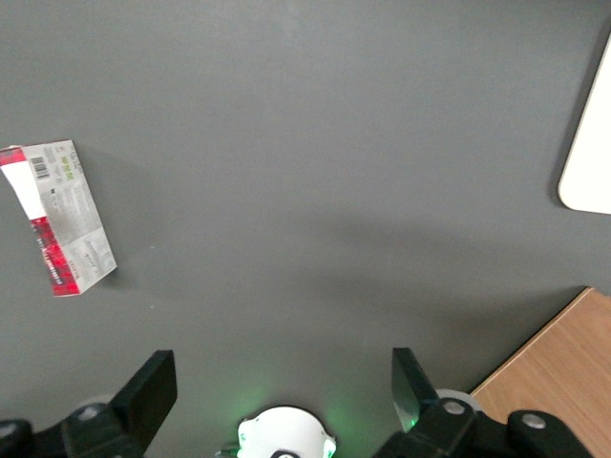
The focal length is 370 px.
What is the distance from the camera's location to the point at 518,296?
0.592 meters

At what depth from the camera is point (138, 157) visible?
55.9 centimetres

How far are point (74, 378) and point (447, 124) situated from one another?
0.798 meters

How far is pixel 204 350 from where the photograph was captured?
667 mm

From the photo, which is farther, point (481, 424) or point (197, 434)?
point (197, 434)

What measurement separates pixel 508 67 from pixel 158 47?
0.474 m

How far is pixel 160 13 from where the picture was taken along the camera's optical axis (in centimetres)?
49.4

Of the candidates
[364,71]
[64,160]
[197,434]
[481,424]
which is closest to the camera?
[481,424]

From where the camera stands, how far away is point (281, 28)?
1.606 feet

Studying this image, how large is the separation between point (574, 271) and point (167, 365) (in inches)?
25.06

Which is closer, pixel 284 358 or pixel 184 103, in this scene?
pixel 184 103

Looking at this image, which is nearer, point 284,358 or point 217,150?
point 217,150

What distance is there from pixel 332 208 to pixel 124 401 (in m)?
0.470

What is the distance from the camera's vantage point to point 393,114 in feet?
1.691

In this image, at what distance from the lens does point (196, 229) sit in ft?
1.939

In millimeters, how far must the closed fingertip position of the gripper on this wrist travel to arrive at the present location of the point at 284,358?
526

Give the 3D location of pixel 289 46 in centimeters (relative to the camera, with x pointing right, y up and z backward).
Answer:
(-2.5, 25.3, -49.6)

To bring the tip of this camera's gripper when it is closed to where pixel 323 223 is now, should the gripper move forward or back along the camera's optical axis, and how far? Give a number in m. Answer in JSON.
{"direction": "forward", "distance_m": 0.411}

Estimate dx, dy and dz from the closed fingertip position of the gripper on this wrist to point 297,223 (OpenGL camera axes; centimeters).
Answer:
(-0.5, 6.8, -41.3)

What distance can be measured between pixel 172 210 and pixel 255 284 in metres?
0.179

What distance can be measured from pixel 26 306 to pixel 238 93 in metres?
0.544

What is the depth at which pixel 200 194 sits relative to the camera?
57.1 cm

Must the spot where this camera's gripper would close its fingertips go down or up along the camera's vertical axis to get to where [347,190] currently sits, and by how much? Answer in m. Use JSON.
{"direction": "up", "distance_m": 0.118}

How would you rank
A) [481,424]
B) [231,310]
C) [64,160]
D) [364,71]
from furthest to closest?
1. [231,310]
2. [64,160]
3. [364,71]
4. [481,424]

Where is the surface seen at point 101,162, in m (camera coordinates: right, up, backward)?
(-0.317, 0.110, -0.566)

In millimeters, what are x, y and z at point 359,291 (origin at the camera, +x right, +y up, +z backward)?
(84, -94, -608)

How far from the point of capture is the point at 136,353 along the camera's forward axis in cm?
67.9
